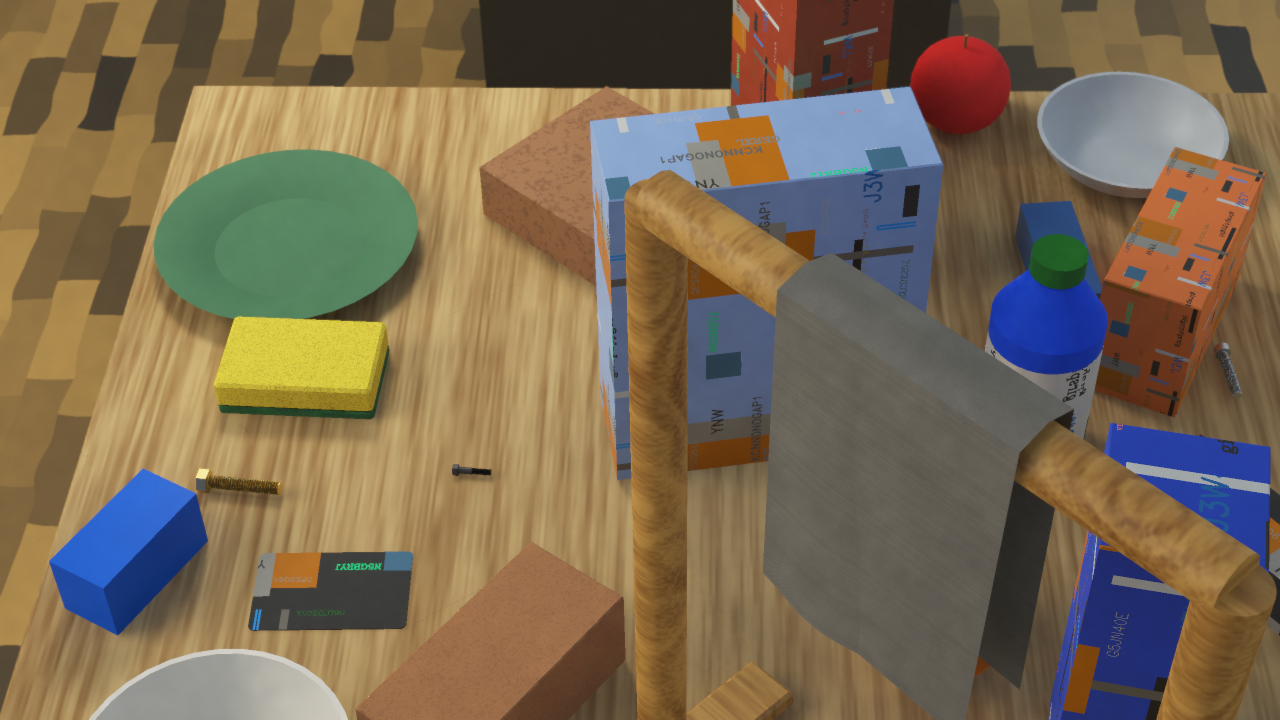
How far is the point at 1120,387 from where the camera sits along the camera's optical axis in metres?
1.202

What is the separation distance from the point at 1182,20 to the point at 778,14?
1.864 m

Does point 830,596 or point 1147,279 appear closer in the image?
point 830,596

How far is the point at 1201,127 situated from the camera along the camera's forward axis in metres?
1.363

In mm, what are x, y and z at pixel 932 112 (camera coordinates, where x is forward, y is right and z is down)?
(1365, 198, -167)

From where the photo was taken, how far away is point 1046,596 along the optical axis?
43.46 inches

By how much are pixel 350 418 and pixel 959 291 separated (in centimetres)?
39.1

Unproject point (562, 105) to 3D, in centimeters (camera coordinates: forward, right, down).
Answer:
(142.3, -5.5, -17.9)

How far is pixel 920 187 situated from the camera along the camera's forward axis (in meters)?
1.047

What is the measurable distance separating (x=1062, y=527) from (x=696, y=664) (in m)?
0.228

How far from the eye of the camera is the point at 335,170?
1.354 m

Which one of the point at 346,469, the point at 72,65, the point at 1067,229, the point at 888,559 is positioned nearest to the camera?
the point at 888,559

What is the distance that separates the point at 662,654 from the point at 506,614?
127mm

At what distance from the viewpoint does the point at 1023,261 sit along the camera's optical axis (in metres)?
1.297

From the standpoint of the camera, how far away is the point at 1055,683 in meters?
1.030

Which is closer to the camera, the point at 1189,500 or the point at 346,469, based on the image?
the point at 1189,500

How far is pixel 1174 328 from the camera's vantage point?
1.154m
